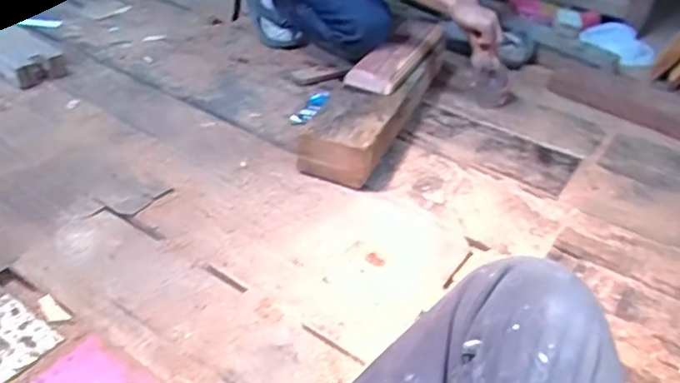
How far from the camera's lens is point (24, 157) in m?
1.126

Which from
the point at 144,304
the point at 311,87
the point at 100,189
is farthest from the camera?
the point at 311,87

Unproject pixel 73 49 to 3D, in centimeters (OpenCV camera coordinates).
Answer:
(-70.7, -37.7, 153.7)

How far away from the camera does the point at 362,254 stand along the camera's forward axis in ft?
3.201

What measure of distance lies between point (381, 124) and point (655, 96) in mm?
670

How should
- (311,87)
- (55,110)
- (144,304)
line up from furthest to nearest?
1. (311,87)
2. (55,110)
3. (144,304)

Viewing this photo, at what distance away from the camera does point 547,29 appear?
1.766 meters

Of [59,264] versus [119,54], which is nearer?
[59,264]

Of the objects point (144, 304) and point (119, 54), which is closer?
point (144, 304)

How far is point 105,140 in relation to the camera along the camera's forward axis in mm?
1198

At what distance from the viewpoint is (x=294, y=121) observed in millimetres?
1306

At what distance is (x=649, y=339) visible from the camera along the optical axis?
2.836 ft

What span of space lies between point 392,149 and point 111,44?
0.858m

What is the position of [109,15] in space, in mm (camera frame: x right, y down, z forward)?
(-713, -545, 1792)

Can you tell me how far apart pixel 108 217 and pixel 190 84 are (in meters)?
0.528

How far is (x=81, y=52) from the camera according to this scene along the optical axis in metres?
1.523

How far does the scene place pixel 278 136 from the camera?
1231 mm

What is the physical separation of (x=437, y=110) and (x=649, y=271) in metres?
0.614

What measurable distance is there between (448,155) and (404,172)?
0.381 ft

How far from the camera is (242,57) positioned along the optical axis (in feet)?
5.338

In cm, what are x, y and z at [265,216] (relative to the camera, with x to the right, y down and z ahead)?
(-13.5, 4.5, 104.9)

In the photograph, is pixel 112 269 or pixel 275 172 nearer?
pixel 112 269

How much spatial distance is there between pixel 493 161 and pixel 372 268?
16.87 inches
